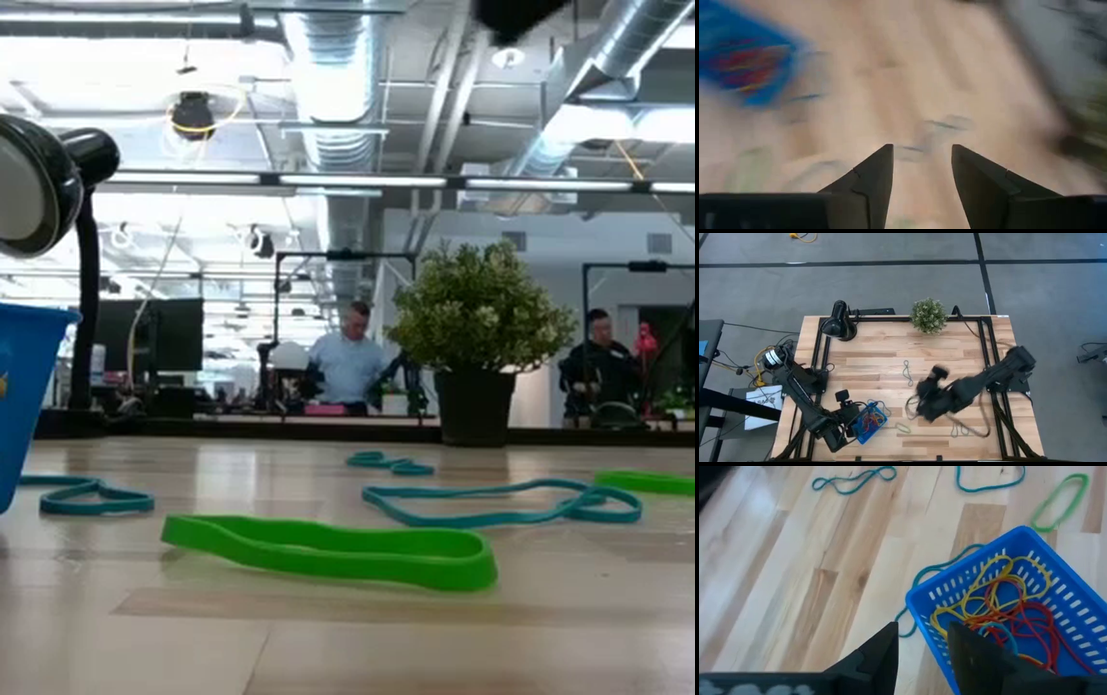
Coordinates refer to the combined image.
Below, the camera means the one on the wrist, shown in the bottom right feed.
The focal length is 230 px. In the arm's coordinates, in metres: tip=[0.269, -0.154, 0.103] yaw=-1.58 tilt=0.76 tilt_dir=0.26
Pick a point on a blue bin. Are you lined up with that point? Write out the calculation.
Blue bin: pixel (1021, 612)
Going straight down, the gripper lands at: (938, 647)
Gap right in the picture ≈ 0.072 m
Gap up in the picture ≈ 0.035 m
Picture right, in the arm's axes = (cos(yaw), sin(yaw)) = (cos(-1.58), sin(-1.58)) = (-0.009, -1.000)
Picture up, in the arm's axes = (-sin(yaw), cos(yaw)) = (1.000, -0.009)
Move = gap right * picture right + gap up * picture up = 0.072 * (-0.009, -1.000) + 0.035 * (1.000, -0.009) = (0.034, -0.072) m
Target = tip + move = (0.269, -0.154) + (0.034, -0.072) = (0.303, -0.226) m
Distance to move = sqrt(0.034^2 + (-0.072)^2) = 0.080 m
Lined up (within 0.02 m)? 0.080 >= 0.02, so no
